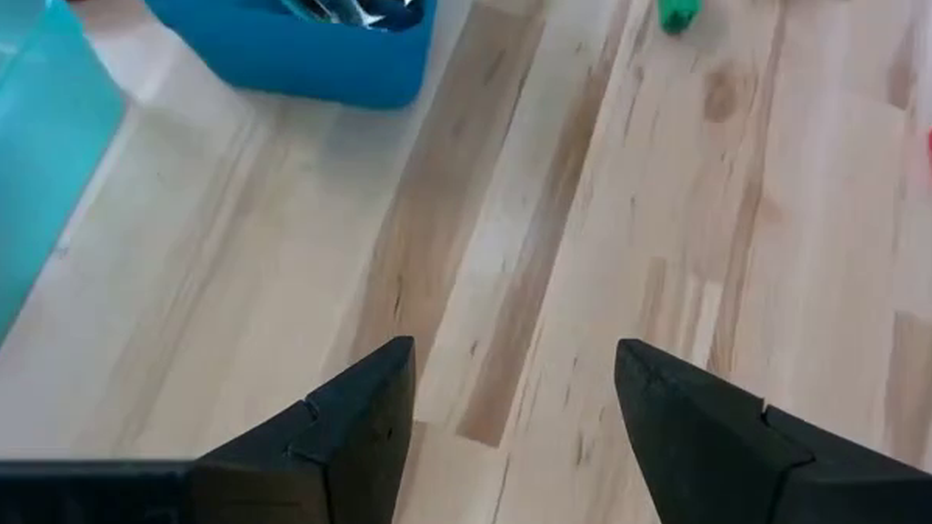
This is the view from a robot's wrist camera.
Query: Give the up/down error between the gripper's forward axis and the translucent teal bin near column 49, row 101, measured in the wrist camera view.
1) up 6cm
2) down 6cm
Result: 1
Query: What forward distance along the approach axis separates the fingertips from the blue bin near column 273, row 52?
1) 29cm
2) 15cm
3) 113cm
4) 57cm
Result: 2
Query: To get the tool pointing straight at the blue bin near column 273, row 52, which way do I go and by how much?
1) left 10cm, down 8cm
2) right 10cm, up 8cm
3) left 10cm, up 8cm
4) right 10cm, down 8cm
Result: 3
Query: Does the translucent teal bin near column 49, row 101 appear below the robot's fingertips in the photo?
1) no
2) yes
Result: 1
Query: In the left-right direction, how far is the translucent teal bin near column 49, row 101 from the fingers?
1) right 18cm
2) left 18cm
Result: 2
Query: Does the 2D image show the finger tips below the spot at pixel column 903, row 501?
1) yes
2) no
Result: 2
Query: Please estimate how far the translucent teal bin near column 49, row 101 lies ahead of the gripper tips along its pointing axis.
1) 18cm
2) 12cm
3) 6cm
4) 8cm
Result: 2
